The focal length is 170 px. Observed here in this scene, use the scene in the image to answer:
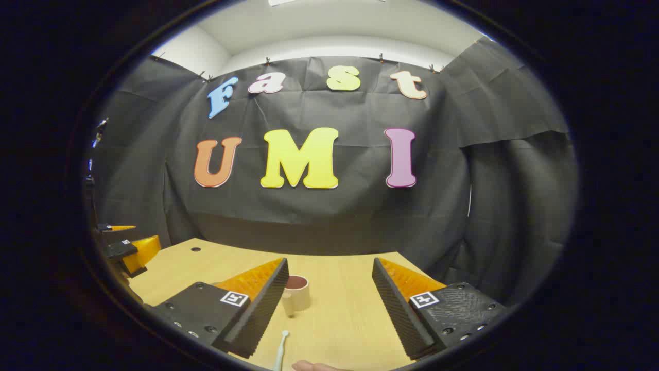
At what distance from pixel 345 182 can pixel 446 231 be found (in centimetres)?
56.7

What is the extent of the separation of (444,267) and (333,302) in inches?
27.05

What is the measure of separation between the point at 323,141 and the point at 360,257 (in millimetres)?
599

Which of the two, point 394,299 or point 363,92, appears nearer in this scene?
point 394,299

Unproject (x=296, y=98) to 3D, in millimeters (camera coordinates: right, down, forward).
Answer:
(-182, -546, 733)

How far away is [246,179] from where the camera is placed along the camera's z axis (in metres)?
0.701

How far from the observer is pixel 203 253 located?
523mm

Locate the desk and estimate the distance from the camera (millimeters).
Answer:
(339, 309), 323 millimeters

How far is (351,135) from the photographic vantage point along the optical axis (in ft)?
2.330

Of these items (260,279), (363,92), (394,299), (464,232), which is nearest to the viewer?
(394,299)

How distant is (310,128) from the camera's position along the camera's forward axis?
28.22 inches

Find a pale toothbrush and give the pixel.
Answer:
(281,351)

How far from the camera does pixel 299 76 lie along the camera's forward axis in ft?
2.444

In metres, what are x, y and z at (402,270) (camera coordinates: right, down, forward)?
(0.059, 0.075, 0.113)

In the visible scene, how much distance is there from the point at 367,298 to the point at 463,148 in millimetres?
896

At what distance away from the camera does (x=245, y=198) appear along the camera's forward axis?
0.689 metres

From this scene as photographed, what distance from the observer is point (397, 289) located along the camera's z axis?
0.083m

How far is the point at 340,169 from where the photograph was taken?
697mm

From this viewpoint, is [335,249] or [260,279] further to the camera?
[335,249]
